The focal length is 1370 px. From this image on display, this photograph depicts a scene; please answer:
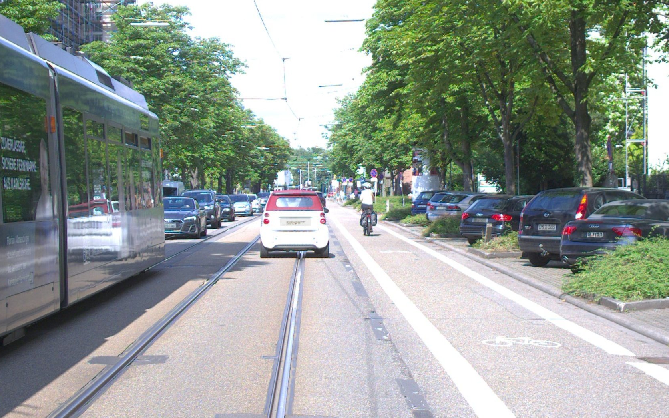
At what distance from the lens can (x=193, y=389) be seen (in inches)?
418

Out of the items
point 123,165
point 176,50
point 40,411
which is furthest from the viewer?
point 176,50

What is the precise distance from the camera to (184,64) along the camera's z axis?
72.1 metres

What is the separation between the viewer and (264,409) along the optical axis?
31.6 ft

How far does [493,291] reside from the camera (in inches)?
848

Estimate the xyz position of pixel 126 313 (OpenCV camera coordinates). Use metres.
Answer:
(-2.59, 1.30, 17.01)

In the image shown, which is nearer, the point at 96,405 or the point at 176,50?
the point at 96,405

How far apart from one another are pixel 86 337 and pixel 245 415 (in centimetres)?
550

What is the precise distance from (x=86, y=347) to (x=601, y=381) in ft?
16.7

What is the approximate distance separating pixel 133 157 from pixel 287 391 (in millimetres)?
9731

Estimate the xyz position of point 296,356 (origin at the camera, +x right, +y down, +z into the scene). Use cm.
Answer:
(-35, 137, 1274)

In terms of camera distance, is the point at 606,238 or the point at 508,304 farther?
the point at 606,238

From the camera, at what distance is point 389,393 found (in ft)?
34.5

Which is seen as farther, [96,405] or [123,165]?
[123,165]

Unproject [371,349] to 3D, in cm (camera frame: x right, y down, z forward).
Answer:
(37, 136, 1336)

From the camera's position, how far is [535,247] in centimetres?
2714

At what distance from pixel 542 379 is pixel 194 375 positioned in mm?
2905

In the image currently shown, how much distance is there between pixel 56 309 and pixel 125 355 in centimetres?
133

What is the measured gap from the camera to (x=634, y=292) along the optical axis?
718 inches

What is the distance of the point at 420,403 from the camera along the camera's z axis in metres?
10.1

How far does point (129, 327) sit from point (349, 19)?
44.4 m

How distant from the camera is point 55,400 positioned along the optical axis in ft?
33.2

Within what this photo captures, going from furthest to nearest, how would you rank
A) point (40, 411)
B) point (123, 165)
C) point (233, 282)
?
point (233, 282), point (123, 165), point (40, 411)
